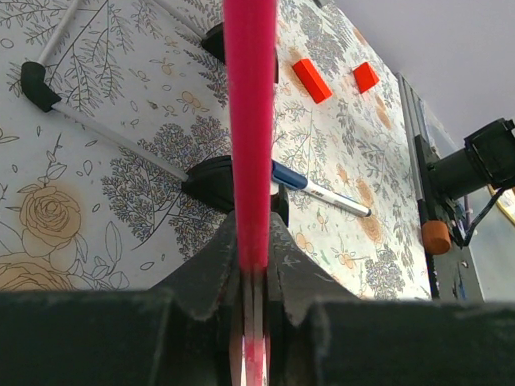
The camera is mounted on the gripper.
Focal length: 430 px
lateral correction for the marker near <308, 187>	right
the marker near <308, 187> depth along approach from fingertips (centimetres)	13.2
